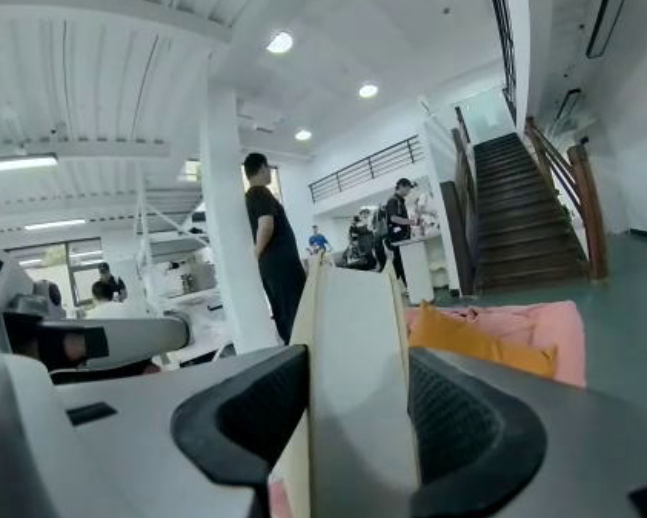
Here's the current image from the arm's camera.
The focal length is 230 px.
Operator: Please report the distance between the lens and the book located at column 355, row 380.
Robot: about 9.9 centimetres
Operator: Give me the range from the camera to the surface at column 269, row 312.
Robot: about 170.5 centimetres
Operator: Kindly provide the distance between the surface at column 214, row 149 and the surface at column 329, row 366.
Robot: about 184.4 centimetres
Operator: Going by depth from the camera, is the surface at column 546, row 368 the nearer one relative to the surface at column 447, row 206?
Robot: yes
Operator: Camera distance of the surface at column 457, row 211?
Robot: about 216.4 centimetres
